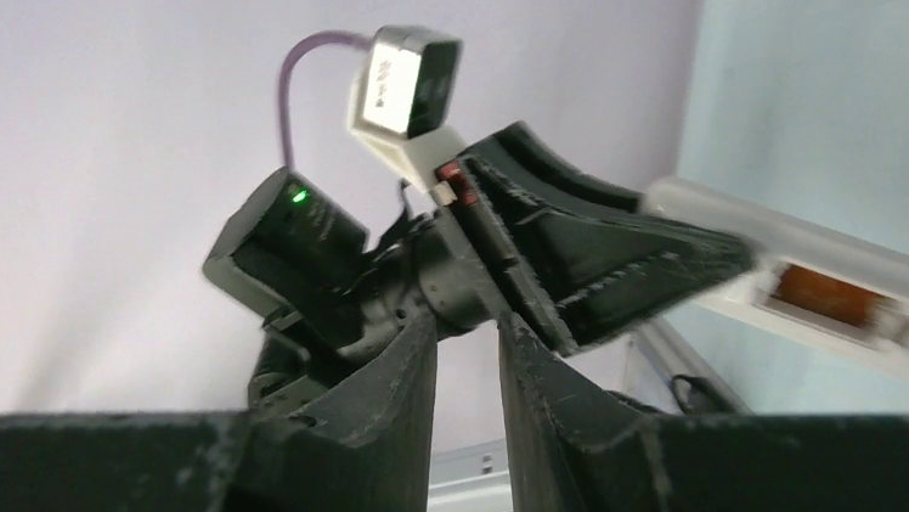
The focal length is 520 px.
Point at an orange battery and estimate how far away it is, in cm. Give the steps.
Position in the image: (830, 296)
Edge pixels: (826, 317), (839, 280)
Size in the image = √((839 - 826)² + (317 - 280)²) = 39 px
Physical size ≈ 1.6 cm
Depth = focal length · physical size / size in the image = 520 · 1.6 / 39 = 21.3 cm
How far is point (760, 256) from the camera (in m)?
0.20
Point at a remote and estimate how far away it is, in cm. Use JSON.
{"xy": [801, 246], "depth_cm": 20.2}
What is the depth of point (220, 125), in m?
0.65
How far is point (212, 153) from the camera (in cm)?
65.8
